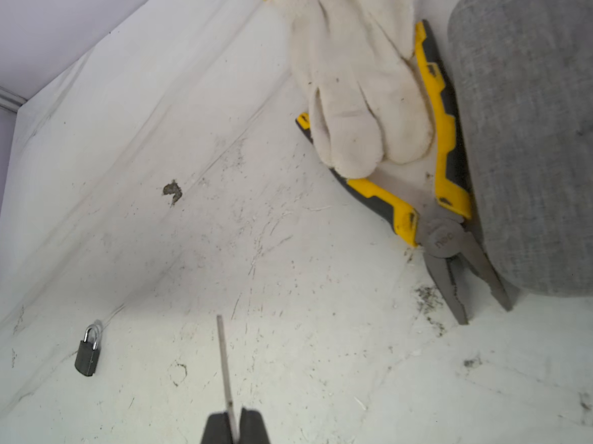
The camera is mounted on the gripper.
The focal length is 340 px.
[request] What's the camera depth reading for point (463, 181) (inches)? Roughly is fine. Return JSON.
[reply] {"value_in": 8}
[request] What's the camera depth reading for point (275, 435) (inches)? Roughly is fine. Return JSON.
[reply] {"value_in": 9}
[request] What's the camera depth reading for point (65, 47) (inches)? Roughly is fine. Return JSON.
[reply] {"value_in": 22}
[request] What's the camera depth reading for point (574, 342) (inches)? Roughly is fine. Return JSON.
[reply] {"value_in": 7}
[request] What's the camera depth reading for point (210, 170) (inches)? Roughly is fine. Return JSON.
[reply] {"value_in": 13}
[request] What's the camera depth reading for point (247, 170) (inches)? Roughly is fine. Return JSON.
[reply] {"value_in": 12}
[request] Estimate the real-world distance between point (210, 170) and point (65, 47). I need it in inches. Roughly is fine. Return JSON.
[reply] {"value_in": 18}
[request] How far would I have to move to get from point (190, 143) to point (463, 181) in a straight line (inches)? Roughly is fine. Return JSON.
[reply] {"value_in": 10}
